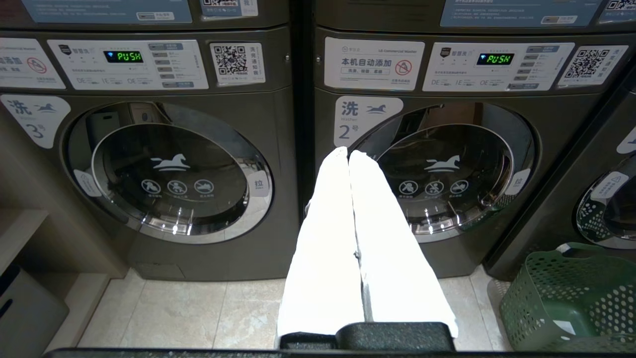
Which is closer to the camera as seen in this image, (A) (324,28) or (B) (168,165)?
(A) (324,28)

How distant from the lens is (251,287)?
1328 mm

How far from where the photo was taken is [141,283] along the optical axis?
4.360ft

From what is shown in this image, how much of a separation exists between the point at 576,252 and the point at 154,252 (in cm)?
144.7

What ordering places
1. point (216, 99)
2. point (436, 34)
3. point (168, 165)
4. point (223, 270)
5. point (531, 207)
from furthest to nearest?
point (223, 270) > point (531, 207) > point (168, 165) > point (216, 99) > point (436, 34)

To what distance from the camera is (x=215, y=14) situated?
59.3 centimetres

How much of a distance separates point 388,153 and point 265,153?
1.050ft

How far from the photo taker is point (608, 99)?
0.78 metres

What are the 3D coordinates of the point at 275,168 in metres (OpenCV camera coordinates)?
(-0.119, -0.037, 0.898)

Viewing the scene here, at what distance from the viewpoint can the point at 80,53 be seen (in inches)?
24.78

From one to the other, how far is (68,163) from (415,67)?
0.90m

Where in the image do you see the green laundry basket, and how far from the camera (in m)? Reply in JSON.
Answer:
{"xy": [571, 299], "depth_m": 1.249}

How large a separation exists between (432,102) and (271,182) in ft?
1.55

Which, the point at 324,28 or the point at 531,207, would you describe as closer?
the point at 324,28

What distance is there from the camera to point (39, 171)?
0.89 meters

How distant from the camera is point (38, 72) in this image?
66.1cm

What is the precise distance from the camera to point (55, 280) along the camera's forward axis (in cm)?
128.1

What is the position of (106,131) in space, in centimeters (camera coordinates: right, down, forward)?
(-50.9, -12.3, 78.1)
